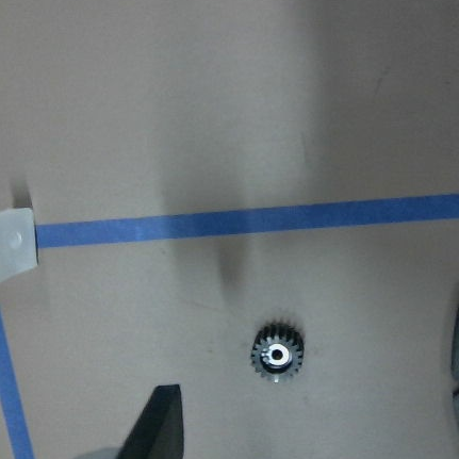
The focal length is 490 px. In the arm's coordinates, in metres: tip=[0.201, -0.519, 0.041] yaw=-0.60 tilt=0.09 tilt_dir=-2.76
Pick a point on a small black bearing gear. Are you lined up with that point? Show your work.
Small black bearing gear: pixel (278, 349)
Spot straight below the gripper: (327, 330)
Error right in the image ≈ -0.020 m
Error up in the image ≈ -0.006 m
Image right, in the arm's axes = (cos(yaw), sin(yaw)) = (cos(-0.60), sin(-0.60)) = (0.825, -0.565)
Image up, in the arm's axes = (-sin(yaw), cos(yaw)) = (0.565, 0.825)
Move = error right × image right + error up × image up = -0.020 × (0.825, -0.565) + (-0.006) × (0.565, 0.825) = (-0.020, 0.006) m
Target = tip + move = (0.201, -0.519) + (-0.020, 0.006) = (0.181, -0.513) m
Length of the move = √((-0.020)² + 0.006²) = 0.021 m
Lined up (within 0.02 m)? 0.021 ≥ 0.02, so no
